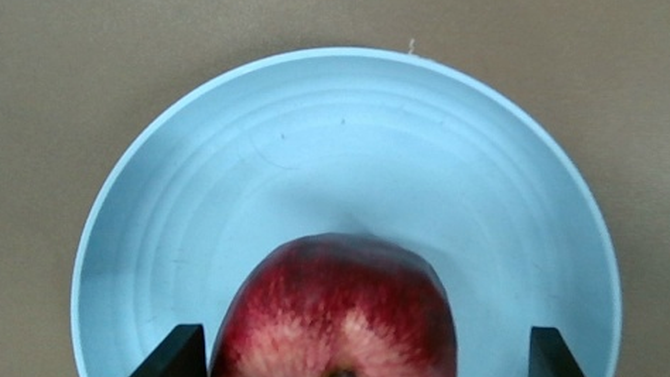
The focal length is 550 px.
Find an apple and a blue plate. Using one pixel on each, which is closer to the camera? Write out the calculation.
Apple: pixel (334, 357), depth ~ 13.4 cm
Blue plate: pixel (341, 146), depth ~ 21.1 cm
Compare the depths: 13.4 < 21.1
Closer: apple
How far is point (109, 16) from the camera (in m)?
0.209
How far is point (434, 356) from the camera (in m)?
0.142
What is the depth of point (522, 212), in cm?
20.9
